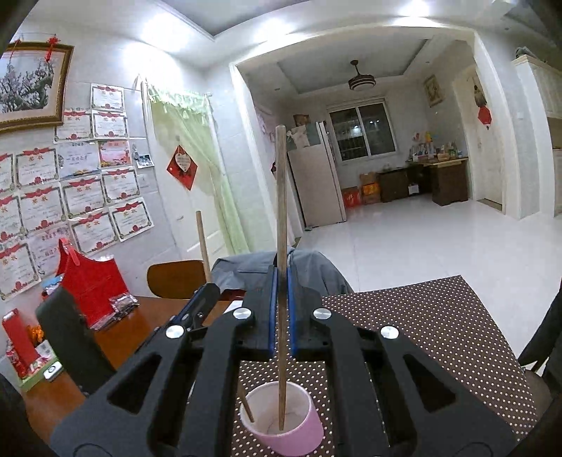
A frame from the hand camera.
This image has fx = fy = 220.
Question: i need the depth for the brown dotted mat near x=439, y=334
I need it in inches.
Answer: 10.7 in

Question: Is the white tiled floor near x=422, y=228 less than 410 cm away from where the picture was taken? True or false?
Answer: true

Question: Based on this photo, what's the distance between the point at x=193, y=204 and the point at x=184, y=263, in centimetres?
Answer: 102.0 cm

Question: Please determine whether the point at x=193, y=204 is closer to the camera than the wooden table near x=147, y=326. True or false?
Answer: false

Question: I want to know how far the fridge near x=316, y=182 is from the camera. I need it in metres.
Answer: 3.508 m

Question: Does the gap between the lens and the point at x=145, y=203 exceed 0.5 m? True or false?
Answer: true

